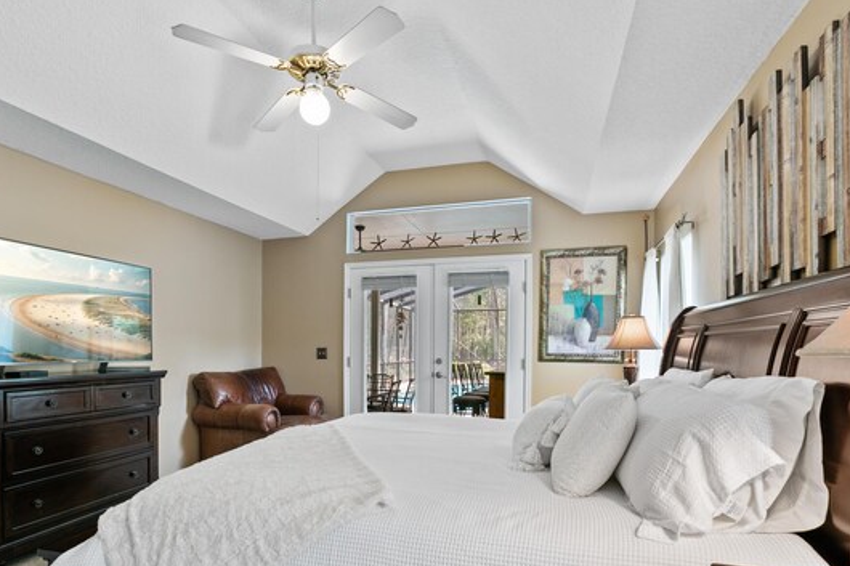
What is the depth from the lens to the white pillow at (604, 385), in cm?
234.0
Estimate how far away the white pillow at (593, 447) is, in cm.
152.1
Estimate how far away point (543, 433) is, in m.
1.87
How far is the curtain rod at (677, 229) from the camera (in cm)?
314.7
